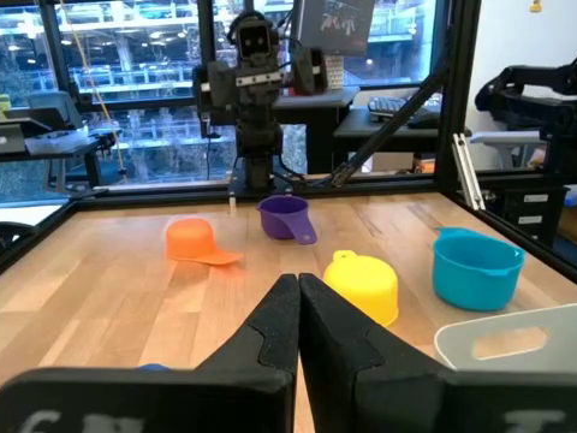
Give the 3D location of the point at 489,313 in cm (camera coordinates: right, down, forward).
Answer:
(20.5, 9.9, 41.2)

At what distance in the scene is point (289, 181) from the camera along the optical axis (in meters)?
0.795

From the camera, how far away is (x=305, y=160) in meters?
1.182

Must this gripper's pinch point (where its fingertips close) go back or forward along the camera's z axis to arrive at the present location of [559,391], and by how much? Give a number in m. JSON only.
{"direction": "back", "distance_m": 0.073}

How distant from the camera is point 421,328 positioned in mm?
385

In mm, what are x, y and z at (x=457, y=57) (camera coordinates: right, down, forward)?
(290, -275, 696)

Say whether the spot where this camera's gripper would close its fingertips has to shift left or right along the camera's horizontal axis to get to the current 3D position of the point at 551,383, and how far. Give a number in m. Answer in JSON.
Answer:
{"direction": "right", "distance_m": 0.022}

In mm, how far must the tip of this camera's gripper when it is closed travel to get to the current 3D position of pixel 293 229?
451

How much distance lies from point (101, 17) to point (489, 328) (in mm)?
3660

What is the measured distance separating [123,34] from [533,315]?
357.3 cm

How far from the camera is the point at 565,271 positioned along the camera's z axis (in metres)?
0.494

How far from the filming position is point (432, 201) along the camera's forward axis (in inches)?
29.09

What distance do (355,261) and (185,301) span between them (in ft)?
0.641

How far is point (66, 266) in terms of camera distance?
52.3cm

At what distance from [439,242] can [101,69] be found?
11.385ft

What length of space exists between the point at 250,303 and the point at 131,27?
337.7 centimetres

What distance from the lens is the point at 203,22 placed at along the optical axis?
1151mm

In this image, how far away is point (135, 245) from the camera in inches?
22.84

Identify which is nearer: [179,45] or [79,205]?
[79,205]

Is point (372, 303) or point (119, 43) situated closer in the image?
point (372, 303)

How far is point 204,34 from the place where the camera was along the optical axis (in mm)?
1161

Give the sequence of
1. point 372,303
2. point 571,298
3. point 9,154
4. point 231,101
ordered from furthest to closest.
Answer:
1. point 9,154
2. point 231,101
3. point 571,298
4. point 372,303

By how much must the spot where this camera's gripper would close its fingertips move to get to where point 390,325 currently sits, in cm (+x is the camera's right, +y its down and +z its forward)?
(9.8, 8.8, 28.2)

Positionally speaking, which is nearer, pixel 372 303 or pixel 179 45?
pixel 372 303

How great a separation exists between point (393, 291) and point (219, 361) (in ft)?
1.153

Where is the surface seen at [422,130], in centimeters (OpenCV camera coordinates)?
(34.9, -22.5, 105.2)

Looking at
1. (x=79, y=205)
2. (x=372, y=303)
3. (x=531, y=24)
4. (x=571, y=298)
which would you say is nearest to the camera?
(x=372, y=303)
